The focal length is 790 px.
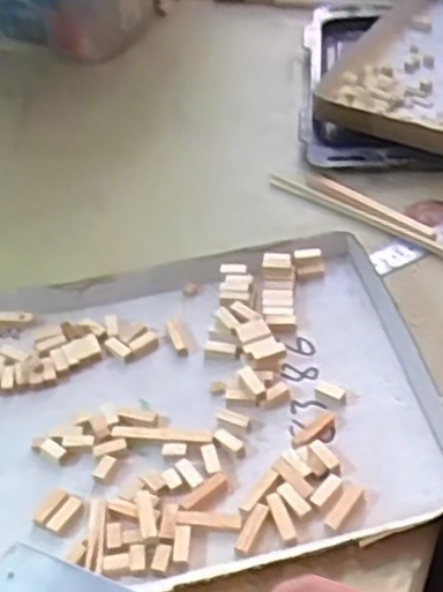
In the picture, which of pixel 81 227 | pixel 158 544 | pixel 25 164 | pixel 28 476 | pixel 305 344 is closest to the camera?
pixel 158 544

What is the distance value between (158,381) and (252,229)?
0.229m

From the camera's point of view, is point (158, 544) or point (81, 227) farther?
point (81, 227)

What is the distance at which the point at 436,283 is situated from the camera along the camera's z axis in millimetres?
696

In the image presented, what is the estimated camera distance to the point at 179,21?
115.8 centimetres

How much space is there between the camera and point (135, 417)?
24.20 inches

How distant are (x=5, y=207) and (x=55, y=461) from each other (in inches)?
14.86

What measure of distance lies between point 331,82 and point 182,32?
1.026 ft

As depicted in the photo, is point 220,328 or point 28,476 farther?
point 220,328

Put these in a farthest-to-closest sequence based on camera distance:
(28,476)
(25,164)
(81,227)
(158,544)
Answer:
(25,164), (81,227), (28,476), (158,544)

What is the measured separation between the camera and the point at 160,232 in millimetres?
835

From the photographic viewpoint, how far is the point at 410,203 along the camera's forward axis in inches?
31.38

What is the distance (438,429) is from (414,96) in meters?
0.461

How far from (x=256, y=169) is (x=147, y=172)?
123 millimetres

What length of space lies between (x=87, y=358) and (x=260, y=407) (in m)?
0.160

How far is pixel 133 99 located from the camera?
101.2cm

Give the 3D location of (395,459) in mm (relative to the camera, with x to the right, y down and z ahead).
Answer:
(127, 120, 563)

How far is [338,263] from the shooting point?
0.720 metres

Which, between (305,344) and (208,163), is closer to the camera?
(305,344)

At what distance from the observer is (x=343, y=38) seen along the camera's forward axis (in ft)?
3.528

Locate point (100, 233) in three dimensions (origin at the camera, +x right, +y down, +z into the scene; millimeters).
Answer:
(-125, -63, 838)

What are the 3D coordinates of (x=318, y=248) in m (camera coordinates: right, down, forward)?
(0.089, -0.042, 0.721)

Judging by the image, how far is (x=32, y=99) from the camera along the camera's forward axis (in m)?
1.048
